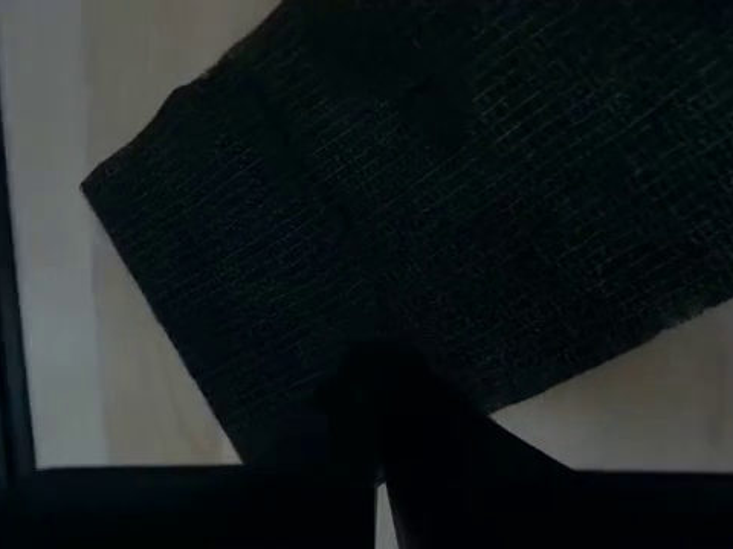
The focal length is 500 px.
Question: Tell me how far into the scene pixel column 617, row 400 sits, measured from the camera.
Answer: 104 millimeters

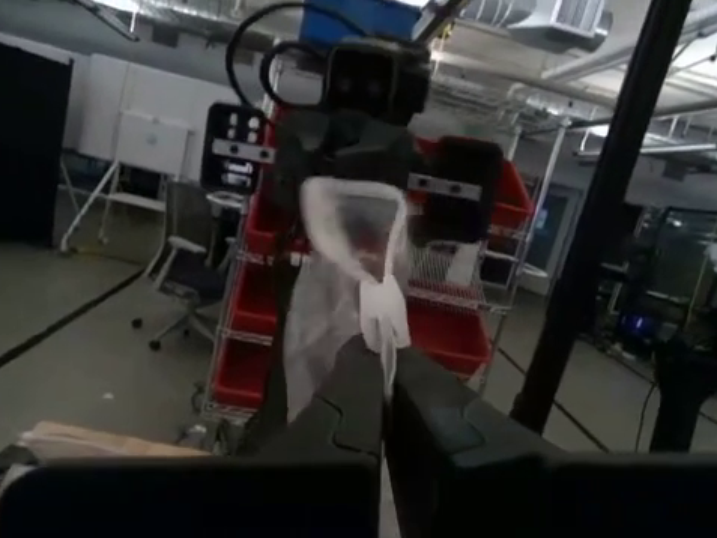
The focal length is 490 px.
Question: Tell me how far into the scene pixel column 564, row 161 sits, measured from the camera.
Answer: 5432 millimeters

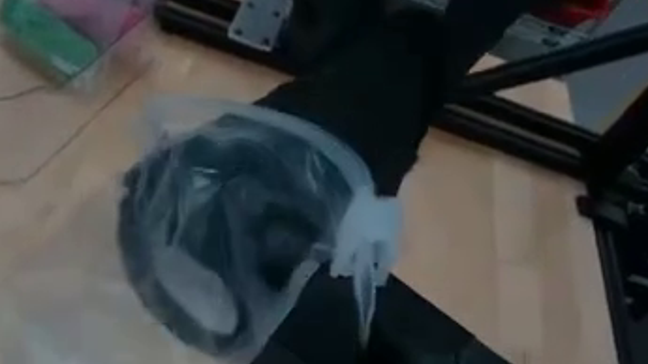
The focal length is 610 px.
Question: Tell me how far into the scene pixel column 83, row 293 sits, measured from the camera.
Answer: 437 millimeters

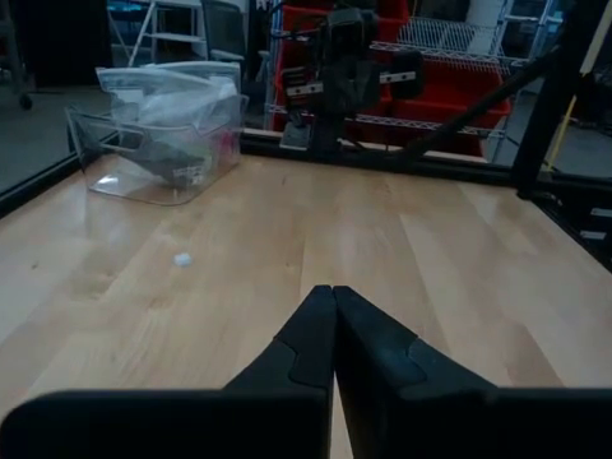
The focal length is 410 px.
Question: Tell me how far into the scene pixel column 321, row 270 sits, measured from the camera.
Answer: 439 millimeters

